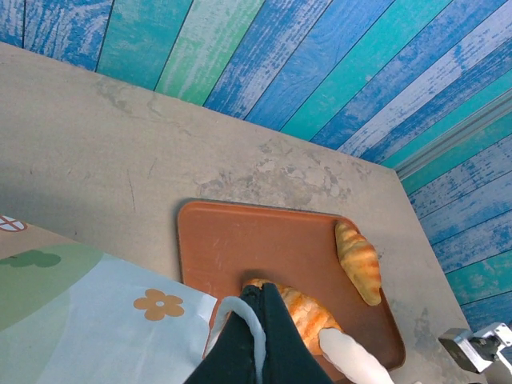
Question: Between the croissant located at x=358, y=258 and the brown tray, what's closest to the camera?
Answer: The brown tray.

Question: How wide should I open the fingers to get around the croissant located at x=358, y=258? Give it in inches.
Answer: About 2.6 in.

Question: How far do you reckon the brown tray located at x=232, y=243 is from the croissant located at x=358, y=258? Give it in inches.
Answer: About 8.9 in.

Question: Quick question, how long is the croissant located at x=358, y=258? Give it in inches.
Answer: About 5.3 in.

